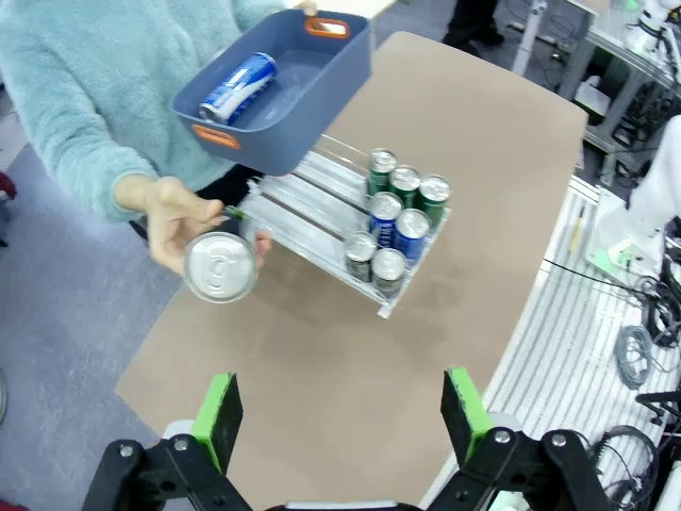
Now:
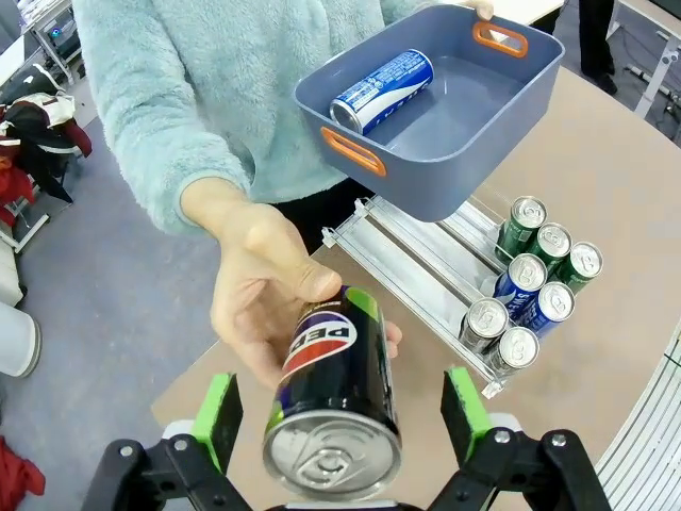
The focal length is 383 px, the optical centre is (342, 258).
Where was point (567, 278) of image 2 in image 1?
[424, 206]
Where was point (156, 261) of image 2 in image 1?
[95, 284]
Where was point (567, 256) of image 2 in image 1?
[418, 188]
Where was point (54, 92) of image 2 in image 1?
out of view
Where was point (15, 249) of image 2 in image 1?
out of view
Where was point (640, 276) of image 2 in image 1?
[506, 198]
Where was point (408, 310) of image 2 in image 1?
[305, 260]
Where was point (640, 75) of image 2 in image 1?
[523, 29]
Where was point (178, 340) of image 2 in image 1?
[129, 352]
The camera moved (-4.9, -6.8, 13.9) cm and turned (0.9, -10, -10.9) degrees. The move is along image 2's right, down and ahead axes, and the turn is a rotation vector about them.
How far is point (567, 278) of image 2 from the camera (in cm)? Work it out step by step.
In image 1: (424, 206)
Lens distortion: too large to triangulate
Estimated depth ≈ 46.4 cm
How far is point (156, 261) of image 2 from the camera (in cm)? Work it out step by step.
In image 1: (95, 284)
Lens distortion: too large to triangulate
Estimated depth ≈ 180.0 cm
